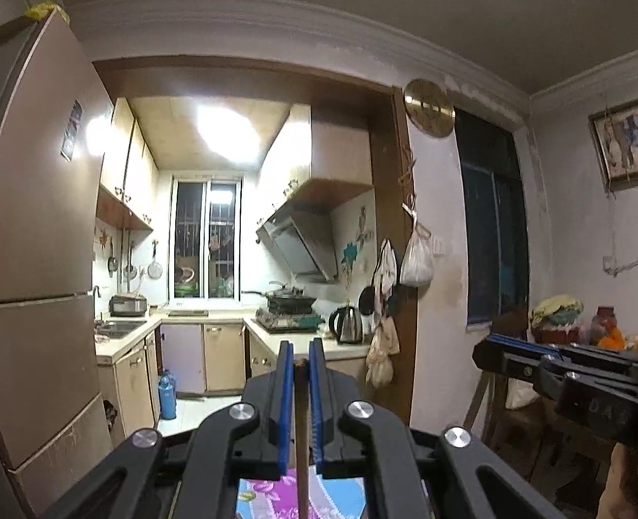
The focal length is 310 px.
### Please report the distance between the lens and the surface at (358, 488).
~19.8in

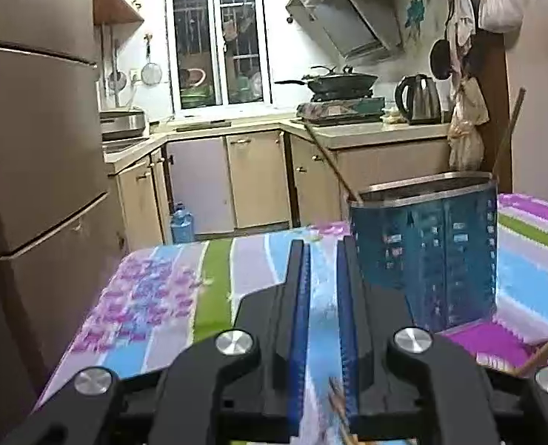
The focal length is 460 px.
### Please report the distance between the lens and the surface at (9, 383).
~28.8in

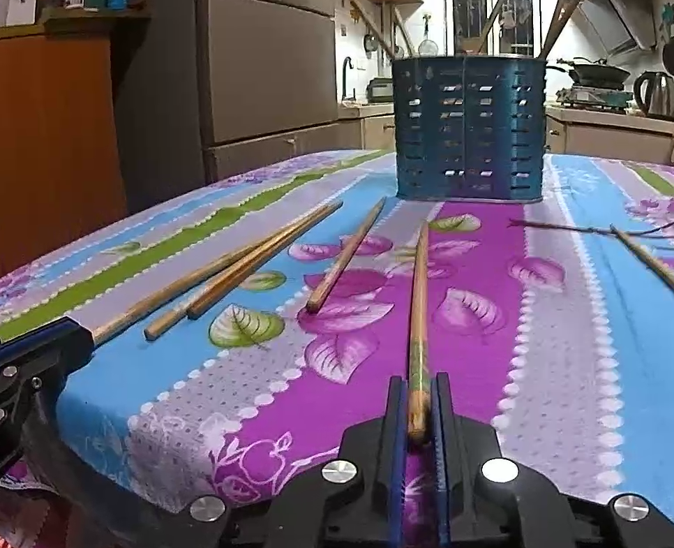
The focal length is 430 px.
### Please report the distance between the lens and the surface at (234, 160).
~36.7in

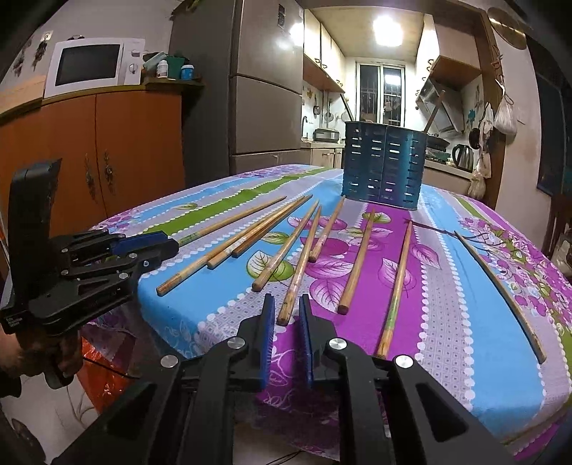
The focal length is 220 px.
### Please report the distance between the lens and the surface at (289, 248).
~8.0in

